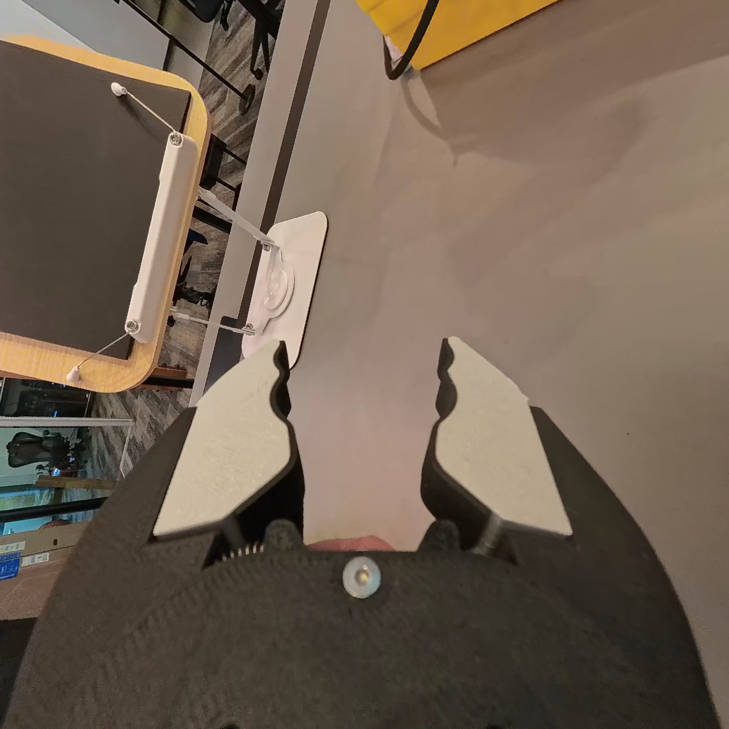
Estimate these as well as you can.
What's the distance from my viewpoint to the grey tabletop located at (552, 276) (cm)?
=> about 21.9cm
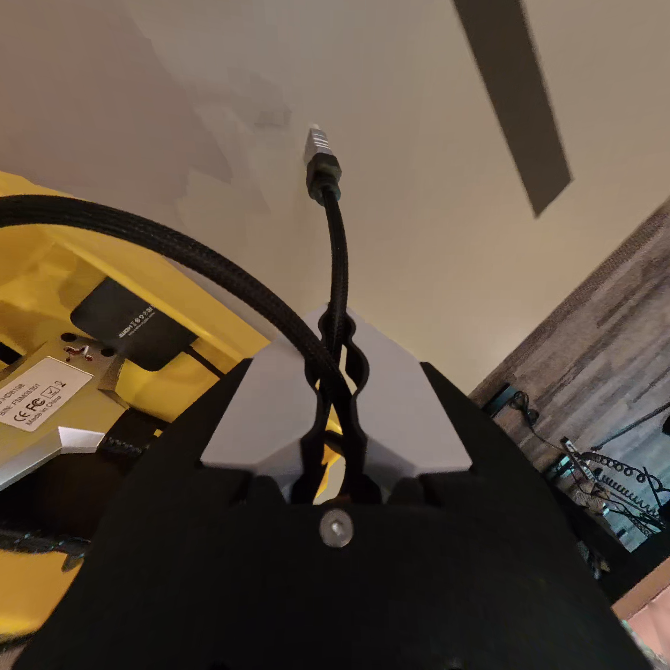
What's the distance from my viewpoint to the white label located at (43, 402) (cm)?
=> about 13.2cm
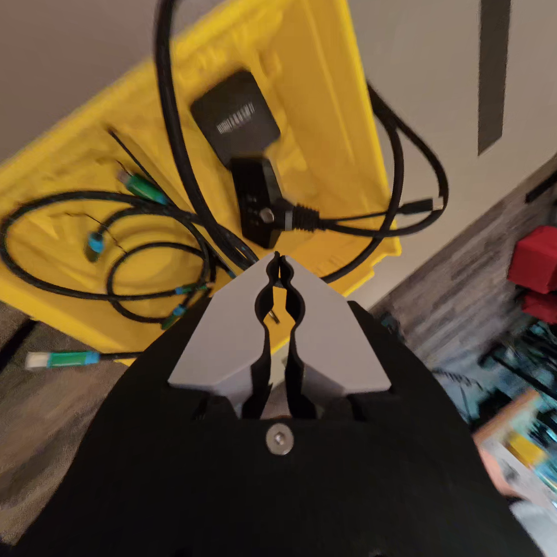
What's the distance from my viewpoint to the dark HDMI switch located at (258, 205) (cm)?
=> about 20.9cm
